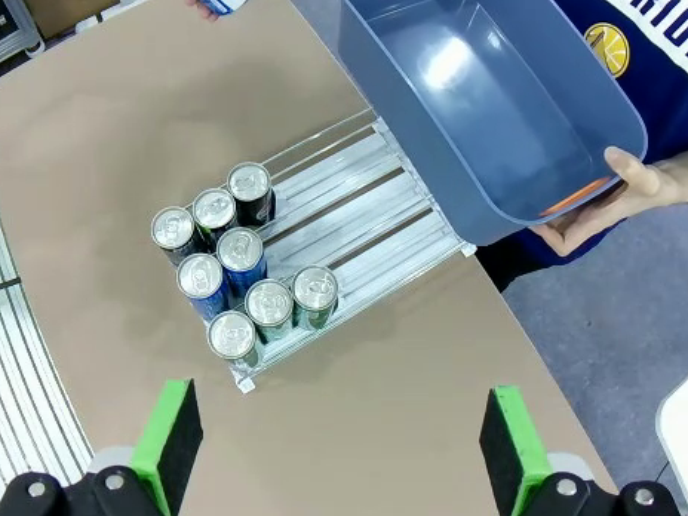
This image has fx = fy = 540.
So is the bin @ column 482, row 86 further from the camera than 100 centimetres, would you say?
No
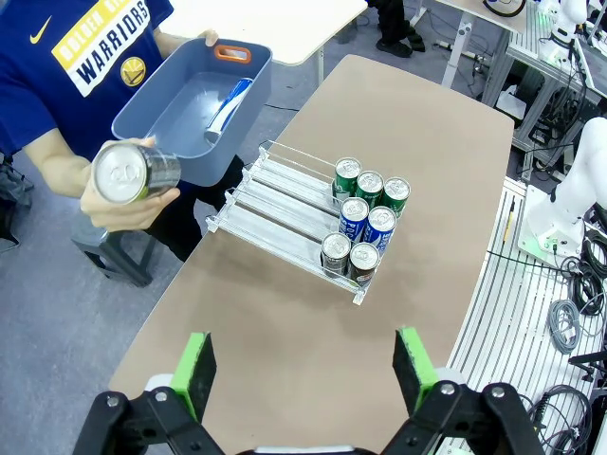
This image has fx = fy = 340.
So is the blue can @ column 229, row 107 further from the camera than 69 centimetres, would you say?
No
